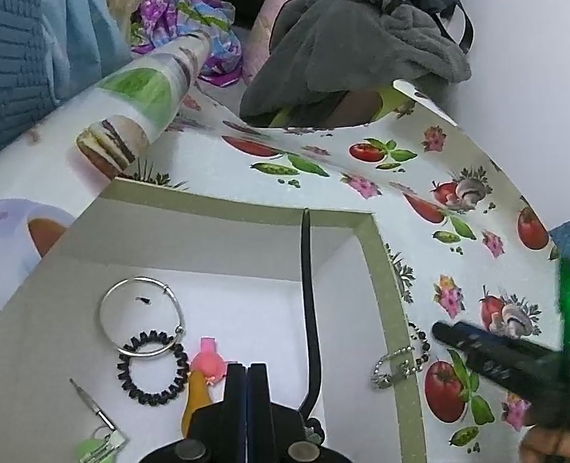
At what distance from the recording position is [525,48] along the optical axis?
0.71 meters

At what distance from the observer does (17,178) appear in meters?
0.16

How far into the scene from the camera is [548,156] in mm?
642

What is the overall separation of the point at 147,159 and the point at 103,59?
0.756ft

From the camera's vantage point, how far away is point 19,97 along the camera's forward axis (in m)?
0.27

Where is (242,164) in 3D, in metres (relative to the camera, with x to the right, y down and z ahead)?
(-0.043, -0.070, 0.395)

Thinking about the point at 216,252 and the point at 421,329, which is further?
the point at 421,329

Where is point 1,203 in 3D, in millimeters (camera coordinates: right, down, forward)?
(-129, -17, 141)

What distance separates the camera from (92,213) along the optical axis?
8.75 inches

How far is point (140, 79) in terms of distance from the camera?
0.31m

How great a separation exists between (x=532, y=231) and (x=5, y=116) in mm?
670

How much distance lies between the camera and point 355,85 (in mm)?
720

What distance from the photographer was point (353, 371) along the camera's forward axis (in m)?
0.26

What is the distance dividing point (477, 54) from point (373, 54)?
1.409 feet

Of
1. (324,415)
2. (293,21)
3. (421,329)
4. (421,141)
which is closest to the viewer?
(324,415)

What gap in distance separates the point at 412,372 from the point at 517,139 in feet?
2.44

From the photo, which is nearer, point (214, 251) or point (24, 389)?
point (24, 389)
